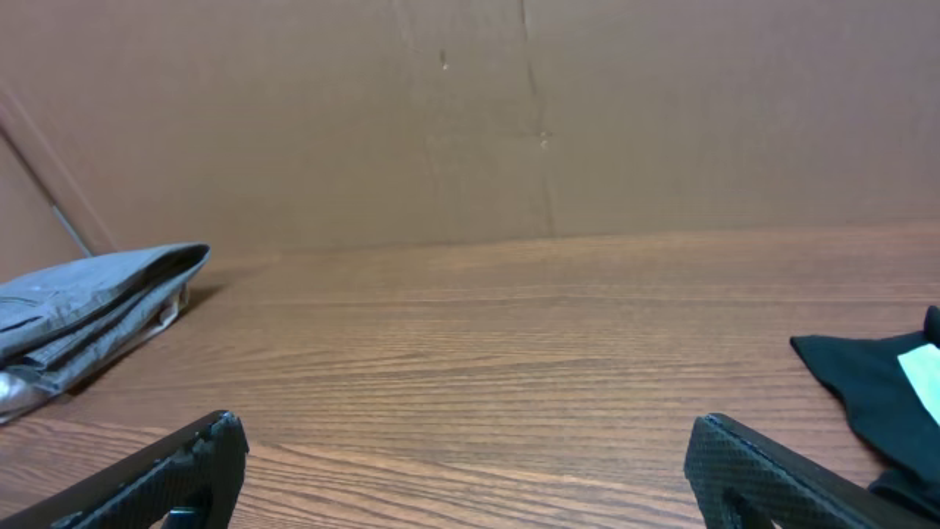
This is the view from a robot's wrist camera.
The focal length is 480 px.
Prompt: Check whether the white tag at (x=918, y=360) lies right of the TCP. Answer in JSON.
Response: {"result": true}

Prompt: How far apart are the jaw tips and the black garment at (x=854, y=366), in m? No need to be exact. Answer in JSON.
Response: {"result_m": 0.36}

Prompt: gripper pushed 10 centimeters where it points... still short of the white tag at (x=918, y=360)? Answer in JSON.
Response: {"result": true}

